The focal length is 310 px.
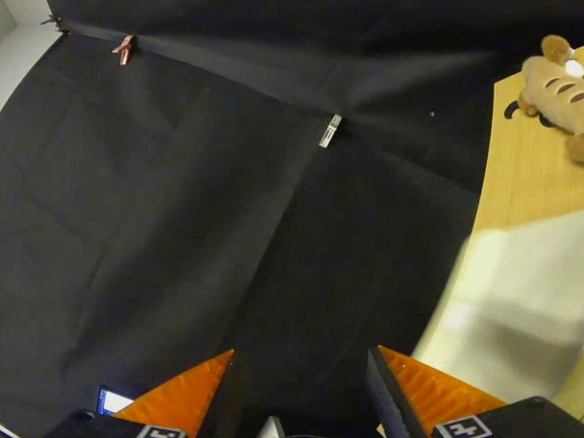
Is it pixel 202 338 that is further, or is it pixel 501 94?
pixel 202 338

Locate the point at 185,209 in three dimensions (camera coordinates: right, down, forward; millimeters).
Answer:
(-279, -28, 798)

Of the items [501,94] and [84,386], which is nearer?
[501,94]

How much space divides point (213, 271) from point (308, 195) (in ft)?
1.104

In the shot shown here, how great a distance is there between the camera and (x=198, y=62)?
814mm

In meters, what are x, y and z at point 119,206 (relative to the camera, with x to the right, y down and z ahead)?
(-0.484, -0.044, 0.792)

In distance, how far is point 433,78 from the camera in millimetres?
601

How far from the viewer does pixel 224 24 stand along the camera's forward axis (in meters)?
0.650

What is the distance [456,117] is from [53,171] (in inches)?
47.14

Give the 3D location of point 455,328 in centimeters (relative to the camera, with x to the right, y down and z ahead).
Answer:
(27.0, 20.7, 44.3)

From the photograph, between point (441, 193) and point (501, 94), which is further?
point (441, 193)

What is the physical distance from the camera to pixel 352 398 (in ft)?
2.704

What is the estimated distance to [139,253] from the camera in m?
0.778

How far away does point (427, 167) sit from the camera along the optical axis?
2.734 feet

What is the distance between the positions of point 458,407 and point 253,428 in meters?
1.007

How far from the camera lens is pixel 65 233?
30.38 inches

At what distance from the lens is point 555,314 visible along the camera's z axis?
269 millimetres

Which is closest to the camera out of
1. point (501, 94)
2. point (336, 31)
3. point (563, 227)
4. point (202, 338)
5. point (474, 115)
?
point (563, 227)

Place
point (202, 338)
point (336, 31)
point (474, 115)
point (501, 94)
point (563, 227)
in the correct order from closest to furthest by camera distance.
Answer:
point (563, 227), point (501, 94), point (336, 31), point (474, 115), point (202, 338)

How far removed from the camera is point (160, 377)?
2.478 feet

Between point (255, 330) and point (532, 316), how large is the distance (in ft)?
2.201

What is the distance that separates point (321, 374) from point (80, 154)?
105.4 cm

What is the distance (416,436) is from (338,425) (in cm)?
102.8
